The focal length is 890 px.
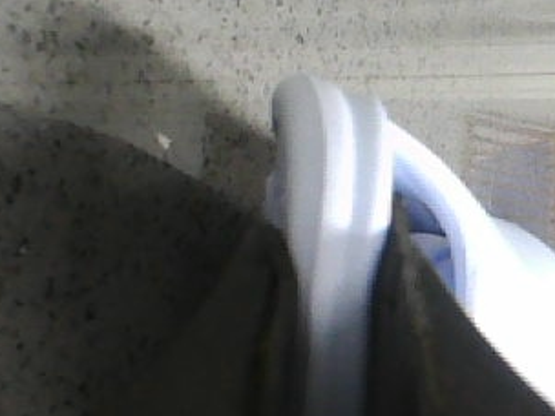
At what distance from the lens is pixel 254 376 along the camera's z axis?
0.085 metres

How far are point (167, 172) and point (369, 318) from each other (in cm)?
7.7

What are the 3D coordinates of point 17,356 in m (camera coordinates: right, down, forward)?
(-0.040, 0.023, 0.148)

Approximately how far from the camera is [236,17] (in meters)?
0.204

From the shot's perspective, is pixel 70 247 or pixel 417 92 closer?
pixel 70 247

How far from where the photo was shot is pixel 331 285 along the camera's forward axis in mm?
116

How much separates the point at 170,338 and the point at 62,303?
0.110 feet

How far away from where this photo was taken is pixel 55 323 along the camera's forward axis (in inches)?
6.11

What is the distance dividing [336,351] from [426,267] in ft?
0.050

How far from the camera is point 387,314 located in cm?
10.6

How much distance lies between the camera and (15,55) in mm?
143

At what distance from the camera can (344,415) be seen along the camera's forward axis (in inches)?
4.46

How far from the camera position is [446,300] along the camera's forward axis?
102 mm

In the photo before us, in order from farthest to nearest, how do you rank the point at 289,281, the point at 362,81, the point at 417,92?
the point at 417,92 > the point at 362,81 > the point at 289,281

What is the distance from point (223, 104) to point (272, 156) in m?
0.026

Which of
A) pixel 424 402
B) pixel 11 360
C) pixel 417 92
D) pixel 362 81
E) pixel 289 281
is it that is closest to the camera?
pixel 424 402

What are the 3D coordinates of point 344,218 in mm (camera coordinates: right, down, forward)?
(9, 1, 119)

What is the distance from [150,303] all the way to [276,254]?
0.068 meters

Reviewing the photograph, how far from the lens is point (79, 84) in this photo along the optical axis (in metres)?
0.157

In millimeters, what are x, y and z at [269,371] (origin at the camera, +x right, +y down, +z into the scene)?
(-1, 16, 90)

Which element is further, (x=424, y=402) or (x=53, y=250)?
(x=53, y=250)

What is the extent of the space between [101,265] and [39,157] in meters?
0.025

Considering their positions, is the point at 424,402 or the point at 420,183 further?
the point at 420,183
